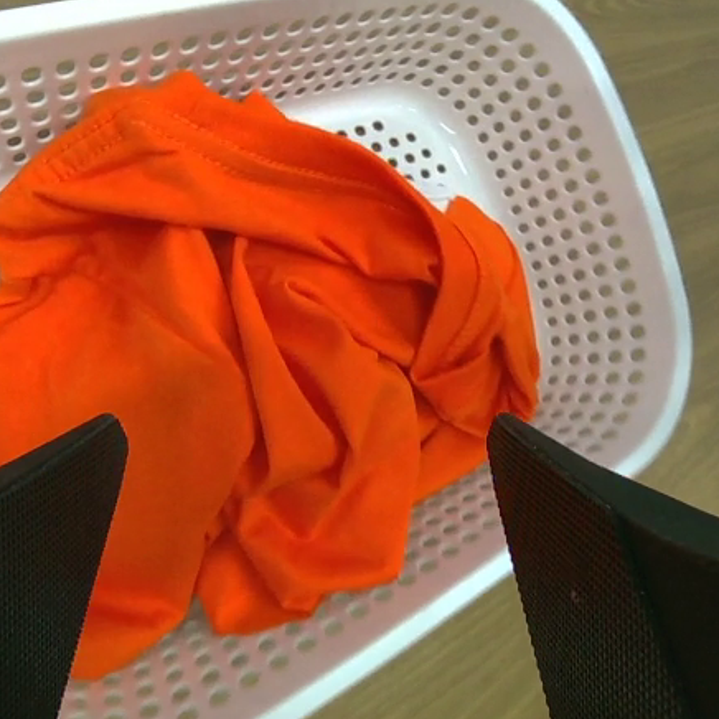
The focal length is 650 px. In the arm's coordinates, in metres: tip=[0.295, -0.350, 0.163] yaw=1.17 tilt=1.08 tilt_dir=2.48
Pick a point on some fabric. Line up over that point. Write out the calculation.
Fabric: at (304, 342)
Spot straight below the gripper: (206, 429)
Gap right in the picture ~ 0.036 m
Gap up in the picture ~ 0.033 m
Picture right, in the arm's axes = (cos(yaw), sin(yaw)) = (cos(1.17), sin(1.17)) = (0.390, 0.921)
Picture up, in the arm's axes = (-sin(yaw), cos(yaw)) = (-0.921, 0.390)
Move = gap right * picture right + gap up * picture up = 0.036 * (0.390, 0.921) + 0.033 * (-0.921, 0.390) = (-0.016, 0.046) m
Goal = tip + move = (0.295, -0.350) + (-0.016, 0.046) = (0.279, -0.304) m
Length of the move = sqrt((-0.016)**2 + 0.046**2) = 0.049 m
Lined up to begin with (within 0.02 m)? 0.049 >= 0.02, so no
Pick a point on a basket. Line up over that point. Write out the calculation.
Basket: at (447, 63)
Spot straight below the gripper: (206, 429)
Gap right in the picture ~ 0.126 m
Gap up in the picture ~ 0.184 m
Picture right, in the arm's axes = (cos(yaw), sin(yaw)) = (cos(1.17), sin(1.17)) = (0.390, 0.921)
Picture up, in the arm's axes = (-sin(yaw), cos(yaw)) = (-0.921, 0.390)
Move = gap right * picture right + gap up * picture up = 0.126 * (0.390, 0.921) + 0.184 * (-0.921, 0.390) = (-0.120, 0.188) m
Goal = tip + move = (0.295, -0.350) + (-0.120, 0.188) = (0.175, -0.162) m
Length of the move = sqrt((-0.120)**2 + 0.188**2) = 0.223 m
Lined up to begin with (within 0.02 m)? 0.223 >= 0.02, so no
